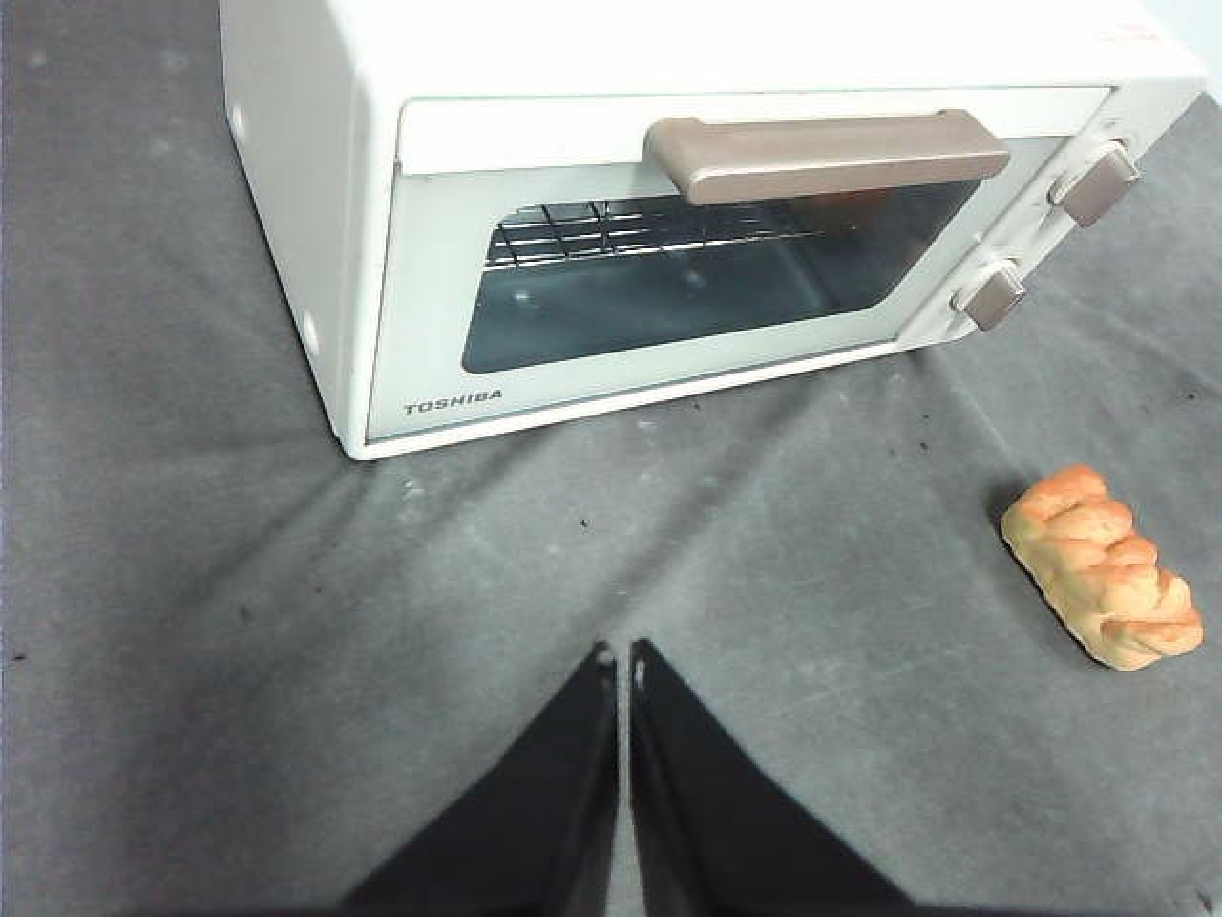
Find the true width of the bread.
2.1 in
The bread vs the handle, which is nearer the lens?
The handle
